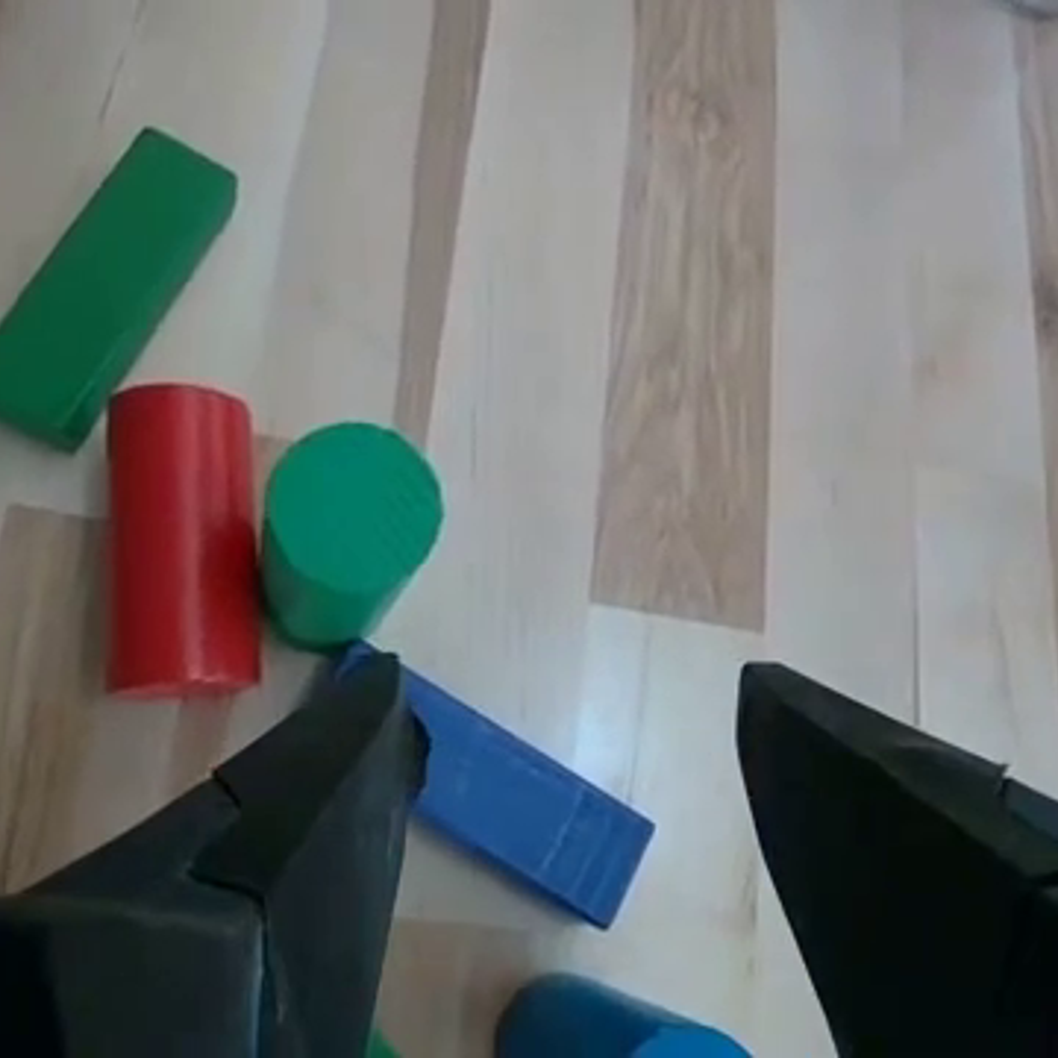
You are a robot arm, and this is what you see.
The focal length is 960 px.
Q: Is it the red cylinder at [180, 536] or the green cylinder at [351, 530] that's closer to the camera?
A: The green cylinder
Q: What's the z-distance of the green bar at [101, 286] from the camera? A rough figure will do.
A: 21 cm
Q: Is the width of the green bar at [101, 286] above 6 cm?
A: Nope
